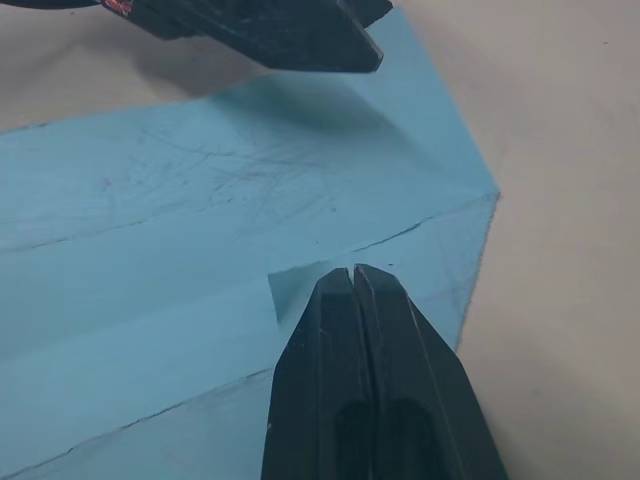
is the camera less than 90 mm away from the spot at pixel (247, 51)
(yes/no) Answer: No.
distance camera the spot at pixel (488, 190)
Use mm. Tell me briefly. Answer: The depth is 124 mm.
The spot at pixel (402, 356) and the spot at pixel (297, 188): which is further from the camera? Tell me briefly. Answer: the spot at pixel (297, 188)
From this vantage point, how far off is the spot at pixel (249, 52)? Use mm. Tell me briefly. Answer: Looks like 112 mm.
